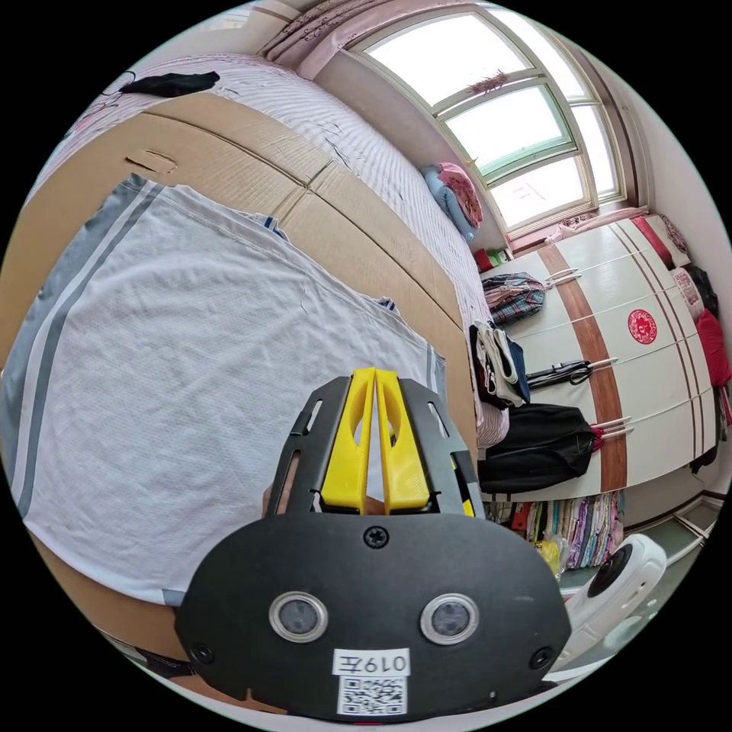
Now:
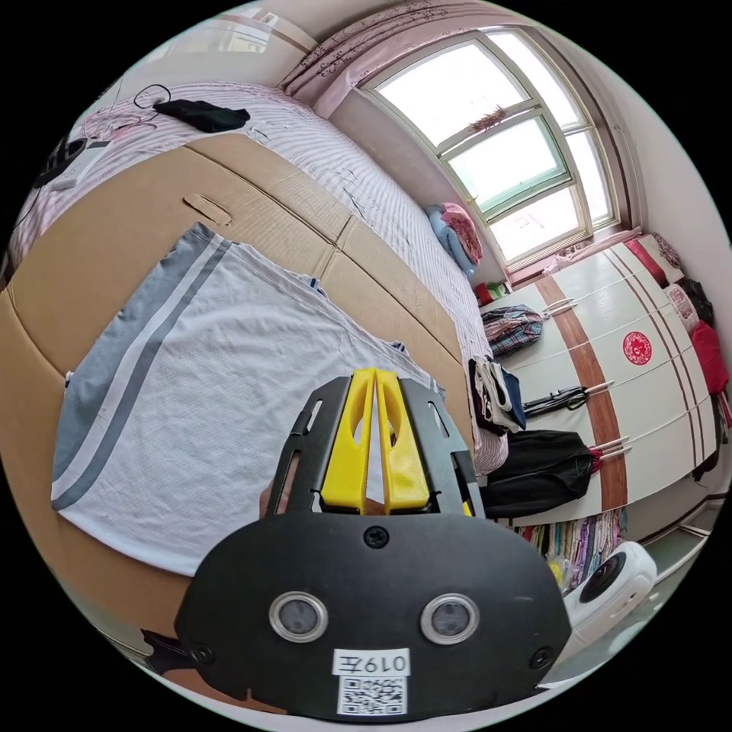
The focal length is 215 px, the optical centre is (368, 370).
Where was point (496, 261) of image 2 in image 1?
[497, 227]
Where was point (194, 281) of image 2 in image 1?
[115, 237]
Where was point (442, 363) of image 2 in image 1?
[441, 327]
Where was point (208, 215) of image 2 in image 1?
[149, 166]
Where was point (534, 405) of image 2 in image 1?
[536, 376]
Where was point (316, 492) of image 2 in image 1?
on the gripper
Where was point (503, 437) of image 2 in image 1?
[505, 410]
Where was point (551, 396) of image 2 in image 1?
[553, 368]
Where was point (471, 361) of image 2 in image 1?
[472, 327]
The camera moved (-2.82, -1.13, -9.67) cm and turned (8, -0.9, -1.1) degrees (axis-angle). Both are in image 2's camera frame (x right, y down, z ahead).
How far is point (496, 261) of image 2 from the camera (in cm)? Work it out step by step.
Same point in image 1: (497, 227)
Lens distortion: too large to triangulate
Depth by eye ≈ 217.8 cm
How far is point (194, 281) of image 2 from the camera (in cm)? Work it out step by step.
Same point in image 1: (115, 237)
Lens distortion: too large to triangulate
Depth by eye ≈ 20.7 cm
